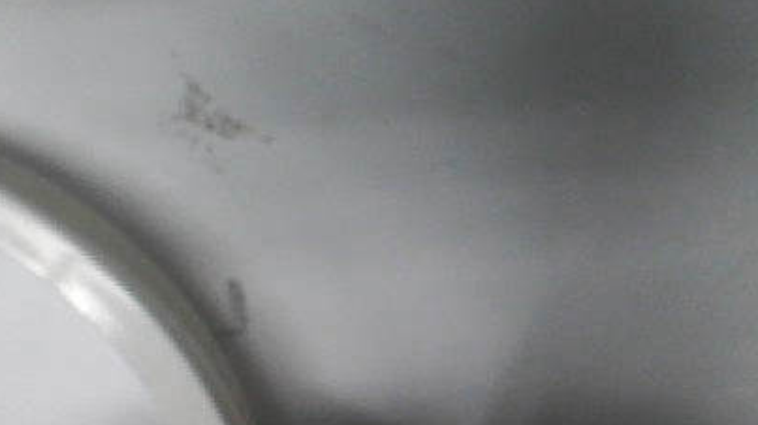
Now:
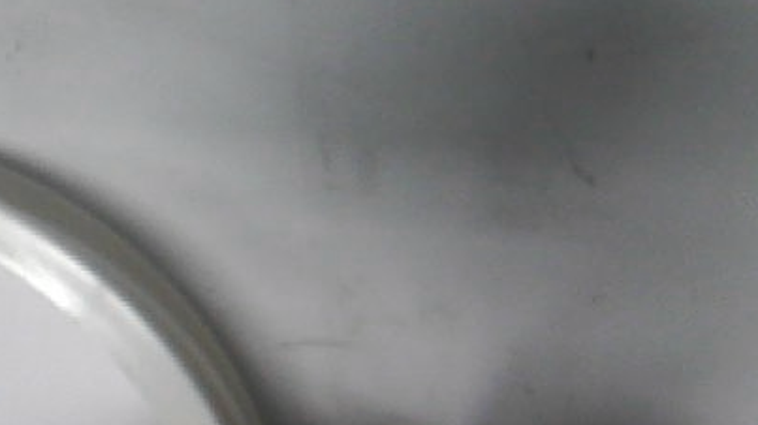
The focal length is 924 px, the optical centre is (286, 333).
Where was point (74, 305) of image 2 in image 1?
moved
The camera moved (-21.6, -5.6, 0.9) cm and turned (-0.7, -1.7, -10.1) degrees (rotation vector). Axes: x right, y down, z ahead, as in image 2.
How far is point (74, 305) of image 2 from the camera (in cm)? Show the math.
Same point in image 1: it moved, so can't triangulate
Depth: about 10.8 cm
